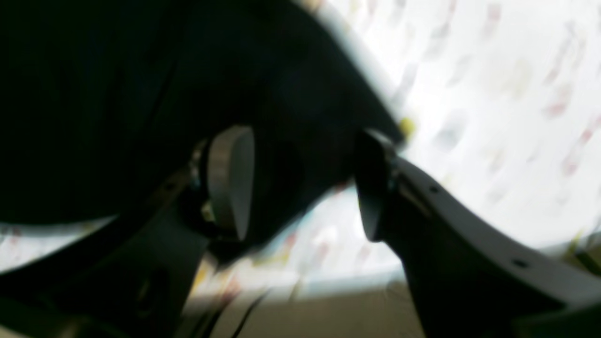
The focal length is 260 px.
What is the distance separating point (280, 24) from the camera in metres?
0.135

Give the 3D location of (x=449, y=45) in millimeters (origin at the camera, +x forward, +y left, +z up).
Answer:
(140, -81, 68)

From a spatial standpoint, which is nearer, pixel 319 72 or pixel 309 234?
pixel 319 72

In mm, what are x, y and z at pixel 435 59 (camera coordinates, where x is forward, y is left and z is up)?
(143, -75, 61)

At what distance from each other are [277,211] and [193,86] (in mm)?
96

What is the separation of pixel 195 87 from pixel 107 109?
0.056 meters

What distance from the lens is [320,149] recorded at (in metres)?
0.156

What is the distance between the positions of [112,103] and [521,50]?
230 millimetres

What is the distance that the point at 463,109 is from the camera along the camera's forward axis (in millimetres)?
147

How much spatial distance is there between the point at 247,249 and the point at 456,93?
17.2 centimetres

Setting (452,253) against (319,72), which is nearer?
(452,253)

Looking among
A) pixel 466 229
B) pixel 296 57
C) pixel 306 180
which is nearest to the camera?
pixel 466 229

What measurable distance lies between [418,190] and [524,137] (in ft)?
0.393

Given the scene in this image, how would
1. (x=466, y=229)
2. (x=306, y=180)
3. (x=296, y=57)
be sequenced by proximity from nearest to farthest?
(x=466, y=229), (x=296, y=57), (x=306, y=180)

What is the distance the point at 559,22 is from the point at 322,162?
0.143 meters

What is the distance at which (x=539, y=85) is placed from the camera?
0.453 ft

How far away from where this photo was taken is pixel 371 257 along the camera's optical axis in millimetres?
180

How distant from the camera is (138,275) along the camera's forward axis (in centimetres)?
6.1

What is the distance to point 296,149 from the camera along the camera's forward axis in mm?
160

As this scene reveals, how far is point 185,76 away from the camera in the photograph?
0.474ft

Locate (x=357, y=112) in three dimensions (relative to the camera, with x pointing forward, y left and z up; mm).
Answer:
(142, -31, 31)

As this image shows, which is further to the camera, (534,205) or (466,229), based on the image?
(534,205)

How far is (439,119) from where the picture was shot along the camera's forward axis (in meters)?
0.150
